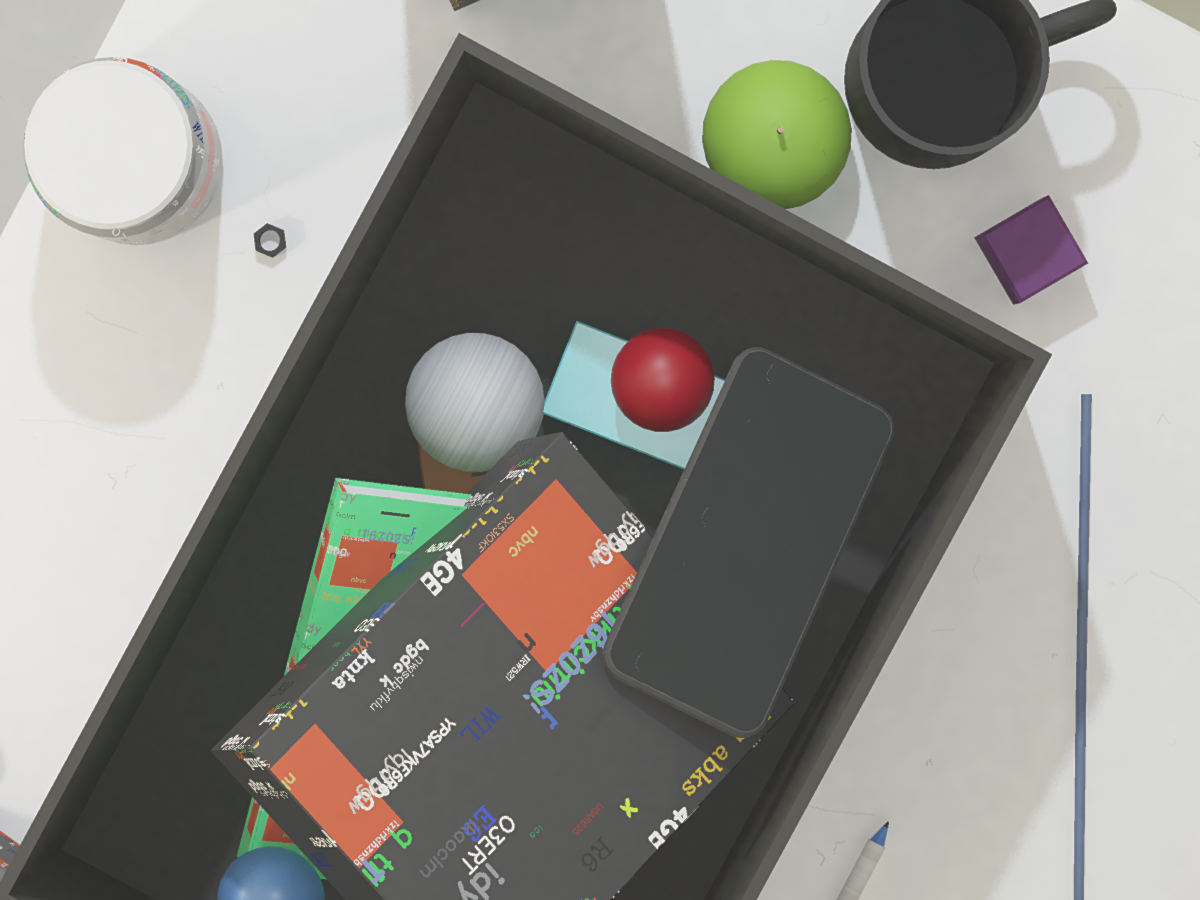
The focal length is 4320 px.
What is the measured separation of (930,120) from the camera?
1828 millimetres

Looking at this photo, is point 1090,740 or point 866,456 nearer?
point 866,456

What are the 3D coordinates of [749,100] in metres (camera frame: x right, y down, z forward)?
(0.062, -0.144, 1.779)

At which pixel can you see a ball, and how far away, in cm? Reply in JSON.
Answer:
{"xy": [662, 380], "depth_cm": 175.6}

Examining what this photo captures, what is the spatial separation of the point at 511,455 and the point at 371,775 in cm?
15.0

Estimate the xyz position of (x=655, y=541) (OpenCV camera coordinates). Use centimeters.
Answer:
(2.2, 3.6, 168.7)

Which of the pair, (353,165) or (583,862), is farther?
(353,165)

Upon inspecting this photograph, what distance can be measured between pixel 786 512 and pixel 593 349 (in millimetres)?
142

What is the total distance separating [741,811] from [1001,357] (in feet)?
0.747

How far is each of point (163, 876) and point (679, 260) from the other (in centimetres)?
34.1

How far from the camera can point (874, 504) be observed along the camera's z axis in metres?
1.832

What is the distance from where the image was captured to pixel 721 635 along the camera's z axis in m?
1.686

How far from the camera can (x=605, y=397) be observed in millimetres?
1799

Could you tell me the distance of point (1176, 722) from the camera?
6.023 feet

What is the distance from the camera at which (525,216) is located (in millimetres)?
1830

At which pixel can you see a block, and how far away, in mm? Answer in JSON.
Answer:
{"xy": [1031, 250], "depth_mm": 1800}

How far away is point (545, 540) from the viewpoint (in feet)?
5.500

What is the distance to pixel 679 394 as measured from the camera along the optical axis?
5.769 feet
